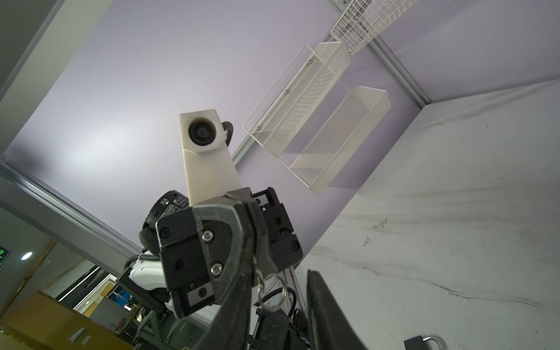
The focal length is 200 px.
**Question:** Could you estimate how much farther the spot at pixel x=266, y=106 is from the camera than the small key at x=257, y=271? No need to be exact.
**Answer:** about 54 cm

**Question:** Could you estimate how much farther the spot at pixel x=233, y=14 is from the camera than the spot at pixel x=245, y=234? No need to be exact.
**Answer:** about 51 cm

**Question:** Could you estimate how much farther the spot at pixel x=353, y=146 is from the camera than the spot at pixel x=474, y=227? No need to be exact.
**Answer:** about 22 cm

**Question:** Can you tell if the spot at pixel x=218, y=12 is more than 100 cm away from the camera? Write 1 for yes and 0 for no.
**Answer:** 0

**Question:** Camera-to-spot at pixel x=131, y=96 range? No need to be exact.
**Answer:** about 59 cm

